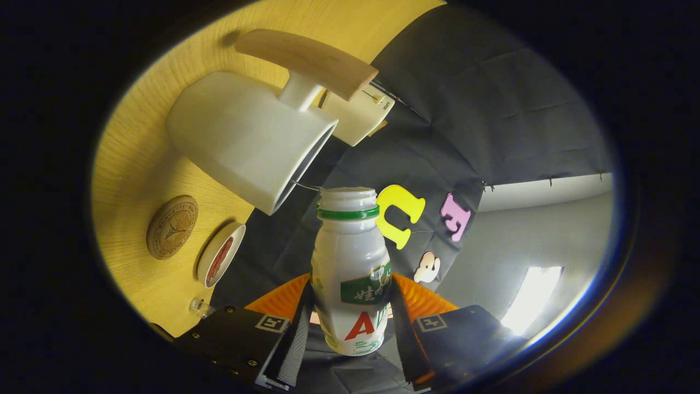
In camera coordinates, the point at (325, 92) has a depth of 16.3 inches.
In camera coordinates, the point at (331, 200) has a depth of 3.9 inches.
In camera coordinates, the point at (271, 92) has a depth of 2.8 inches.
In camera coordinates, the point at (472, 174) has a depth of 52.0 inches.
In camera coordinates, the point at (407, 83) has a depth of 31.0 inches.
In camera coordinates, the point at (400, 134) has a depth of 40.6 inches.
